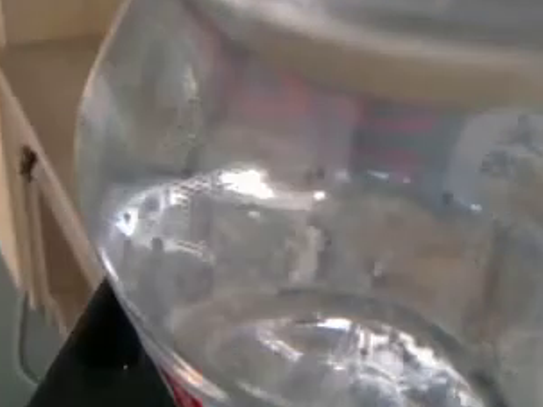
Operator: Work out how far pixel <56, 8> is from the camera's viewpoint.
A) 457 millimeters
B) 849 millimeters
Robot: B
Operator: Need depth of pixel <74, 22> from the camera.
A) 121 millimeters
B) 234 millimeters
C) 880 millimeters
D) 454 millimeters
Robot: C
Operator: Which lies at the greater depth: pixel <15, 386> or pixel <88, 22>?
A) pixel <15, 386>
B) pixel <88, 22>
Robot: A
